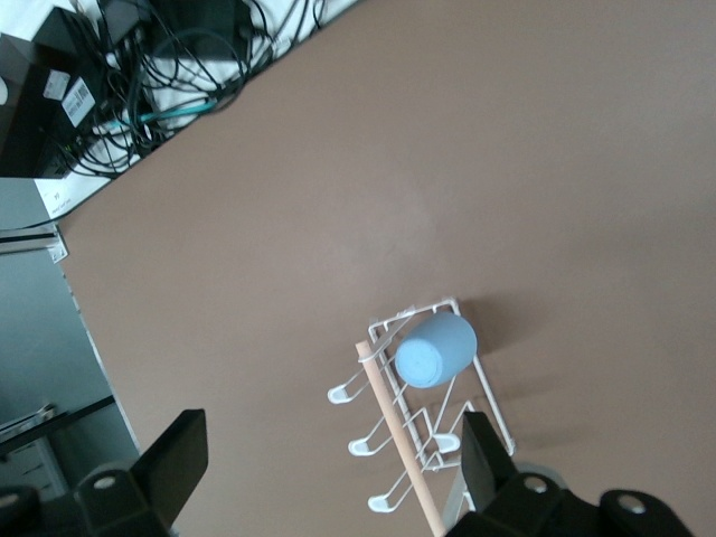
### Would the cup at (x=434, y=351) be farther from the viewpoint than the spot at pixel (x=364, y=397)? Answer yes or no.
no

### Find the depth of the spot at pixel (x=518, y=435). I need it in centimeters.
59.1

### Please tell me the depth of the spot at pixel (x=22, y=239) as seen from the camera. I need it in centimeters.
84.2

### Which one is deeper in the image, the spot at pixel (x=267, y=346) or the spot at pixel (x=392, y=17)?
spot at pixel (x=267, y=346)

### i need the depth for the spot at pixel (x=426, y=197)
I need it in centimeters.
58.2

### distance from the cup at (x=434, y=351) to the spot at pixel (x=426, y=197)? I need it in centimeters.
22.9

### quick q: the spot at pixel (x=424, y=37) under 100 centimeters from the cam? Answer yes or no.
yes

